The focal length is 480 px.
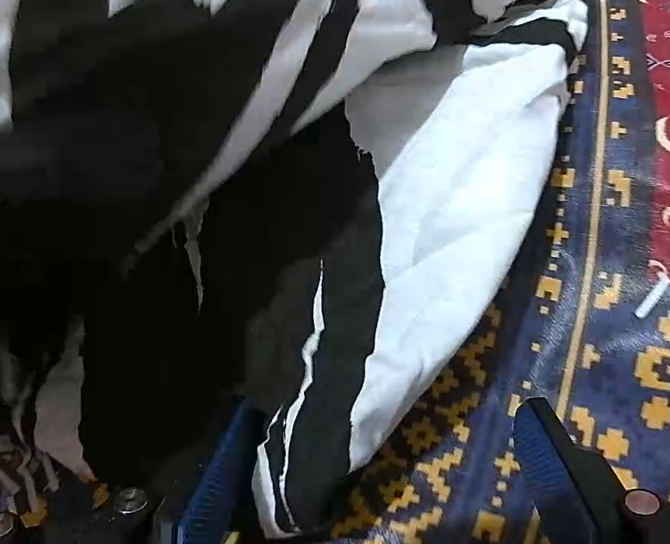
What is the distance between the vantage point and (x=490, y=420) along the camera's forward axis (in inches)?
4.64

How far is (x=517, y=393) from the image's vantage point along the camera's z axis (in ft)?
0.393

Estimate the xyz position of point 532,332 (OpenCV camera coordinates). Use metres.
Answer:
(0.055, 0.017, 0.126)

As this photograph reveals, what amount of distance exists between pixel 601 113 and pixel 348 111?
8.6 cm

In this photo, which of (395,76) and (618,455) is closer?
(618,455)

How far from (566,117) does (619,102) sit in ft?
0.071

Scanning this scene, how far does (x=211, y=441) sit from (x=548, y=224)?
0.365 ft

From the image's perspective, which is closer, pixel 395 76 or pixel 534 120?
pixel 534 120

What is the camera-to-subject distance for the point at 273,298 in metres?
0.130

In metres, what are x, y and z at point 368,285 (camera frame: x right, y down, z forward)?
(0.008, 0.003, 0.121)

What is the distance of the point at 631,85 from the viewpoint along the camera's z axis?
0.140m

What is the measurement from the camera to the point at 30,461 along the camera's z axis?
12.7 cm

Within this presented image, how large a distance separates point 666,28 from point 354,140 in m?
0.148

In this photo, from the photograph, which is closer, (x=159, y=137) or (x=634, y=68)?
(x=159, y=137)

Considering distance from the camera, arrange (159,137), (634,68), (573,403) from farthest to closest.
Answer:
(634,68) > (573,403) > (159,137)

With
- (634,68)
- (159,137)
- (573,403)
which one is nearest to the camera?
(159,137)

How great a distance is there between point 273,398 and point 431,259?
5.2 cm

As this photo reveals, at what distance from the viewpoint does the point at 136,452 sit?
12.0cm

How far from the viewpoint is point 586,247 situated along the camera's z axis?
0.127 m

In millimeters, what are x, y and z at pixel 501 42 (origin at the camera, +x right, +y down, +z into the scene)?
(53, -76, 137)

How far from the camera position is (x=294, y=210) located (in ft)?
0.449

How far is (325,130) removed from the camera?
0.143m

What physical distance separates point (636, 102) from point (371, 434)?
140 millimetres
